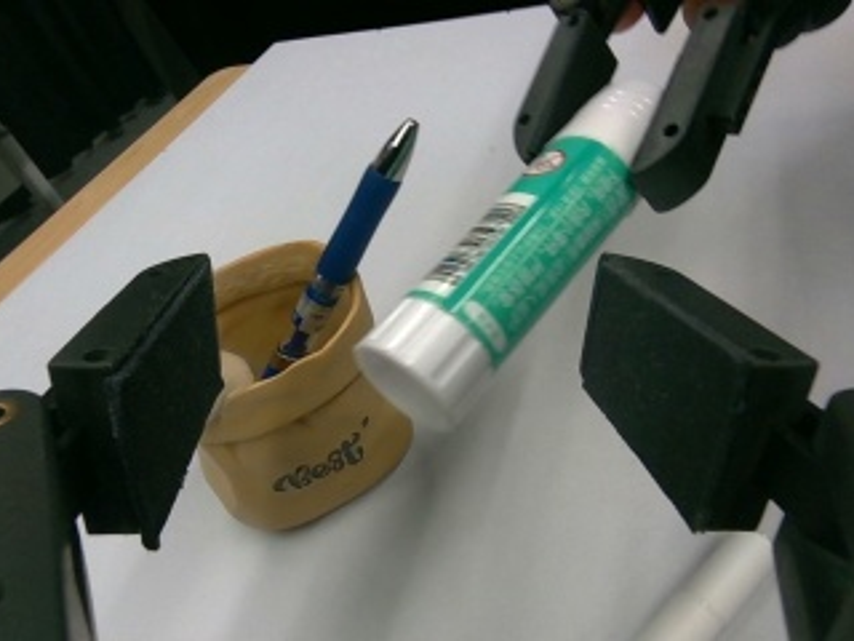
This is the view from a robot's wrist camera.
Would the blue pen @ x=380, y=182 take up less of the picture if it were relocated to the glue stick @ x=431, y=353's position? No.
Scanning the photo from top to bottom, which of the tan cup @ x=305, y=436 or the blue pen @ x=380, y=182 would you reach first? The blue pen.
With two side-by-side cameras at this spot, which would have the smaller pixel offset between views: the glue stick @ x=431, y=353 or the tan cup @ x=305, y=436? The tan cup.
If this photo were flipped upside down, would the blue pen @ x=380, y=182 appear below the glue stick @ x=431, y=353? Yes.
